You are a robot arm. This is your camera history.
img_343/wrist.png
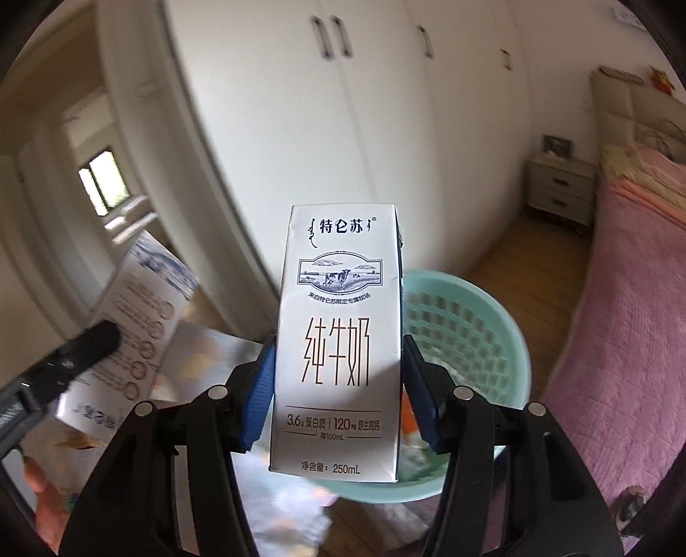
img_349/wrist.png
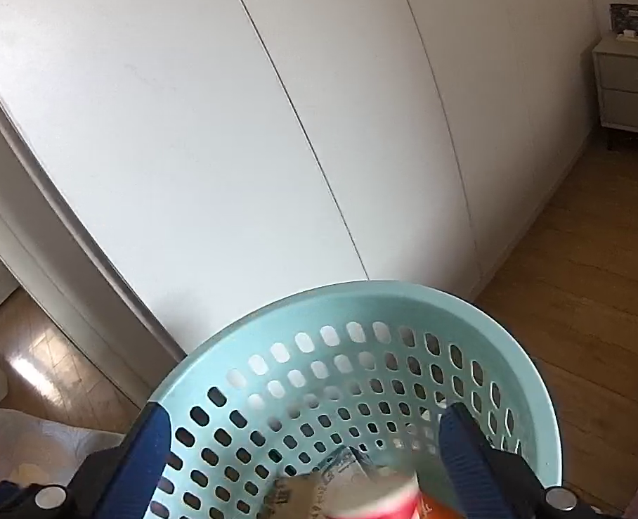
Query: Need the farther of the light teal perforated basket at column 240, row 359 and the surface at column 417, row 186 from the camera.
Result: surface at column 417, row 186
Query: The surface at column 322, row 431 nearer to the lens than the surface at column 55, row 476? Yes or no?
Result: no
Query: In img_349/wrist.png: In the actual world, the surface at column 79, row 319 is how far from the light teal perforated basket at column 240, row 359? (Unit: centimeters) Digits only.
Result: 93.8
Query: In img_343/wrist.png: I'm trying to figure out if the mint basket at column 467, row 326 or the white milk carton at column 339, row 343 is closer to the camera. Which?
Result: white milk carton
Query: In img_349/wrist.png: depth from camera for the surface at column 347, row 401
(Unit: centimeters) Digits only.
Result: 35.5
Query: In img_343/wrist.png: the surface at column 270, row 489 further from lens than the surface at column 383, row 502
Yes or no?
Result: yes
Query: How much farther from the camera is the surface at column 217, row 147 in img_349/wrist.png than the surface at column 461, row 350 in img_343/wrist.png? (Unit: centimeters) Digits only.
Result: 24.9
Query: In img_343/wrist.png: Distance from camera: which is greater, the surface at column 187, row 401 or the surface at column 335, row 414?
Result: surface at column 187, row 401
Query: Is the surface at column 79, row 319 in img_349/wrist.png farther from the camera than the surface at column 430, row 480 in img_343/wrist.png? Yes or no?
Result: yes
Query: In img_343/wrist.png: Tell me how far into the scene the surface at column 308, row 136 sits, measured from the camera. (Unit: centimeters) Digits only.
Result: 51.2
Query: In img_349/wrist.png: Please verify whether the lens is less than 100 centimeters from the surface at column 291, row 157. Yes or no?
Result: yes
